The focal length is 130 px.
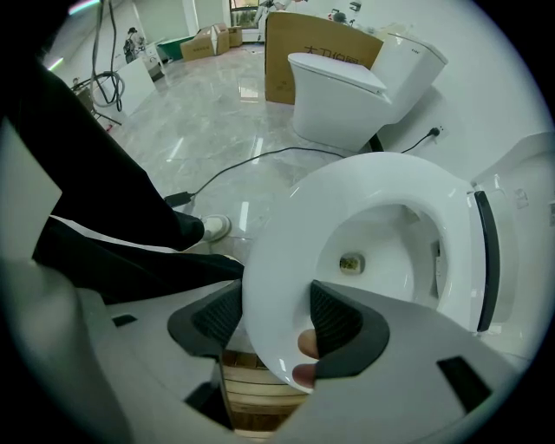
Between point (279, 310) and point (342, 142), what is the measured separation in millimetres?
882

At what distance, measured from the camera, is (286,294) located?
3.23 inches

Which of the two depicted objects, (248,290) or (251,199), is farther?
(251,199)

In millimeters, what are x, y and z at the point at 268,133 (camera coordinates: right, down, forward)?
(-51, -534, 710)

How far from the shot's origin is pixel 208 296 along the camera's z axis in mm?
64

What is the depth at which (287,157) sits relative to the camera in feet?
2.206

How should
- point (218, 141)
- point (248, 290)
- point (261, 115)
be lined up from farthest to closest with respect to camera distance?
point (261, 115) > point (218, 141) > point (248, 290)

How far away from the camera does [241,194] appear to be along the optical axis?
23.60 inches

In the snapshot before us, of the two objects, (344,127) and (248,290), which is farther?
(344,127)

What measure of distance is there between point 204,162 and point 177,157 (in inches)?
8.19

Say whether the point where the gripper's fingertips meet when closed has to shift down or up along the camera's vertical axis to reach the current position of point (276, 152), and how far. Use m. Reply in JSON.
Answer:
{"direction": "up", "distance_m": 0.432}

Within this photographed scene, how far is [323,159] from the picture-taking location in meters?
0.688

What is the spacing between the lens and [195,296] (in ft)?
0.203

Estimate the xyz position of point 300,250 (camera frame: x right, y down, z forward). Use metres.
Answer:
(0.016, 0.020, 0.086)

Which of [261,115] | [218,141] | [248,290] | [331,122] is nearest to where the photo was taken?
[248,290]

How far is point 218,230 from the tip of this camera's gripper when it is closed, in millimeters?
455

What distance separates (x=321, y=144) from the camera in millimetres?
717

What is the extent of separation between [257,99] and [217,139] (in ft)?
1.737

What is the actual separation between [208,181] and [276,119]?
61.2cm

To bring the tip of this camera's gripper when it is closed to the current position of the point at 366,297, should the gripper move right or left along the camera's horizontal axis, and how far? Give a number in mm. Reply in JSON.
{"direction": "right", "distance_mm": 58}

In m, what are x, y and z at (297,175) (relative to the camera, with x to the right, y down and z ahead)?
(0.104, -0.231, 0.647)

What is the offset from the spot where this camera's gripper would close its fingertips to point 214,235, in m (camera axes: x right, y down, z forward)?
(-0.243, 0.007, 0.388)

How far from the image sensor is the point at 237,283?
90 mm

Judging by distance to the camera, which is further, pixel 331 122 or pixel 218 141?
pixel 218 141

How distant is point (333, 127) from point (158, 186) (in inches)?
40.06

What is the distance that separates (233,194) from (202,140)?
0.456 meters

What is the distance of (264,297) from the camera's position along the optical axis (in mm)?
81
